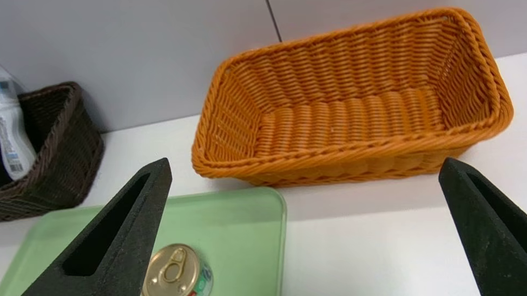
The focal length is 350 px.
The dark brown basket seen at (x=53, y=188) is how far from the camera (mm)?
Approximately 461 millimeters
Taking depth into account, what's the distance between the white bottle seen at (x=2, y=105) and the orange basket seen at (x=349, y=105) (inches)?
Approximately 19.4 inches
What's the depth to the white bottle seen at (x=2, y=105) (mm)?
Approximately 505 millimeters
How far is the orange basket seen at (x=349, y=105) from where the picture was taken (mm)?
Approximately 452 millimeters
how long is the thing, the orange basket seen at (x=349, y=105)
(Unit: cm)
Approximately 29.9 centimeters
